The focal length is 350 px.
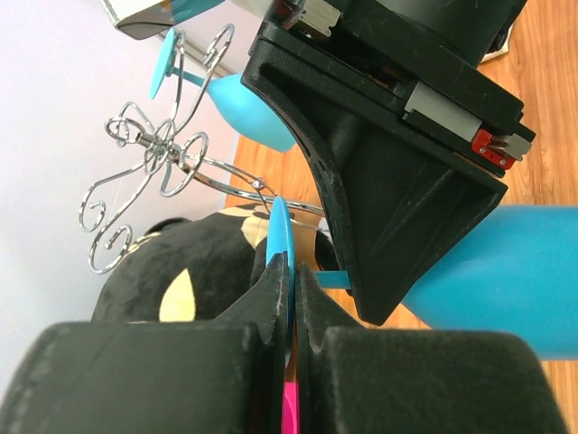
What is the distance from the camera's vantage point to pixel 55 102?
25.18 inches

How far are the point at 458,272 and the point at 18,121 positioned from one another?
72.9cm

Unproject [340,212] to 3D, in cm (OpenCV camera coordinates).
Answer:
(1.7, -0.3, 12.7)

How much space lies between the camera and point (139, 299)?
0.460 m

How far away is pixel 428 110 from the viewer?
10.9 centimetres

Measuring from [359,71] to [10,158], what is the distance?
691 mm

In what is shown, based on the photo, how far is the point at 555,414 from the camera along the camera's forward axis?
0.098 ft

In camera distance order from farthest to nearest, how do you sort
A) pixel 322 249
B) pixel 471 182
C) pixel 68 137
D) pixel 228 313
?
1. pixel 68 137
2. pixel 322 249
3. pixel 471 182
4. pixel 228 313

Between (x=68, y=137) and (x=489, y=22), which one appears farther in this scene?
(x=68, y=137)

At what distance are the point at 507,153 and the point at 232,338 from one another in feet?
0.389

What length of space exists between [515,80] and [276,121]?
31.0 cm

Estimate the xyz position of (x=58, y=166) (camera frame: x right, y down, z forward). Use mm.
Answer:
(-428, -96, 631)

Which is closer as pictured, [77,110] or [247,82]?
[247,82]

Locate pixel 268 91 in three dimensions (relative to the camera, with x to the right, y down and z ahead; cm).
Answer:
(-0.8, -3.9, 10.6)

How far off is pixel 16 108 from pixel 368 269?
0.712 meters

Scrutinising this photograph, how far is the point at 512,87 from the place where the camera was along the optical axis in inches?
17.38

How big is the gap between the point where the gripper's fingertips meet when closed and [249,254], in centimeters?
31.9

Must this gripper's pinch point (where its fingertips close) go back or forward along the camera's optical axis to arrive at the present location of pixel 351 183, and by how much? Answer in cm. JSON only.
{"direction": "back", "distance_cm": 2.3}

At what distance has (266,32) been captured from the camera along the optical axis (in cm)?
9.9

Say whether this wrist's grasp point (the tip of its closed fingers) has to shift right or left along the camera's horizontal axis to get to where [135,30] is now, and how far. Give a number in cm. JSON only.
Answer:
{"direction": "left", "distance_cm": 5.5}

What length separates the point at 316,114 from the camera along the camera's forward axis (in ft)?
0.374

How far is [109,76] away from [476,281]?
79.4 centimetres

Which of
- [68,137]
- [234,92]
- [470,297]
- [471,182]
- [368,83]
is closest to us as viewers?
[368,83]

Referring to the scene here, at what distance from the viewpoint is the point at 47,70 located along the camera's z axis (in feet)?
2.086

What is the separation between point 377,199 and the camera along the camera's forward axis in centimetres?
13.0

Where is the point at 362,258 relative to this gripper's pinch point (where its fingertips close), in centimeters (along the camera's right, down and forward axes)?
(2.8, -0.3, -0.8)
